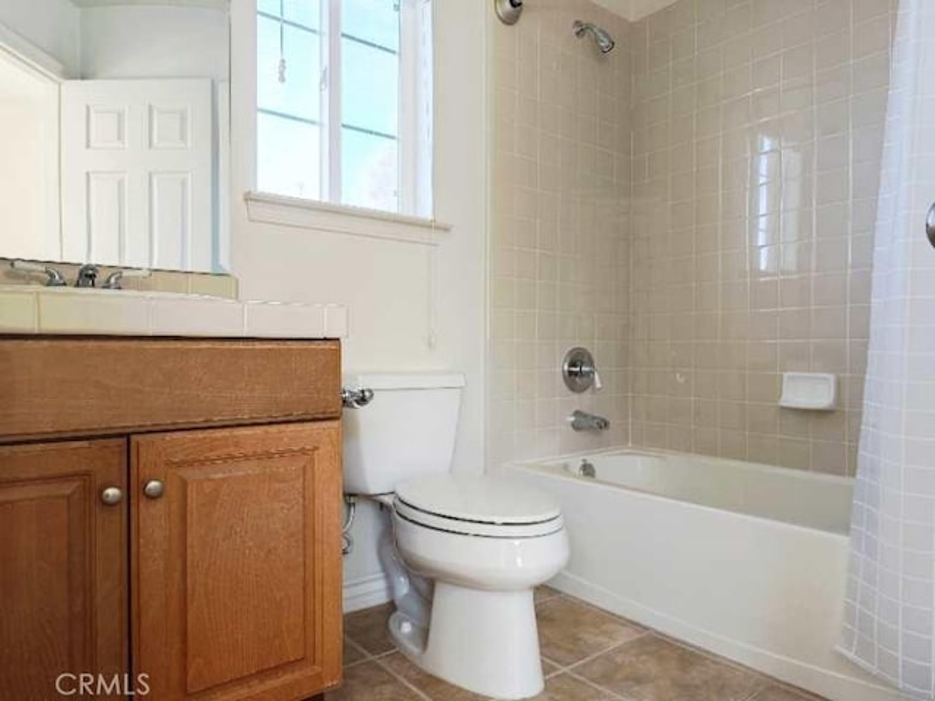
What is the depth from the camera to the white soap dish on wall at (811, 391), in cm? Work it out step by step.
Opposite edges: (780, 390), (837, 392)
True size across the line of sight: about 19.1 cm
Apparent size = sqrt((837 - 780)^2 + (392 - 390)^2) = 57 px
Focal length: about 610 px
Distance from the camera = focal length * true size / apparent size = 610 * 19.1 / 57 = 204.4 cm
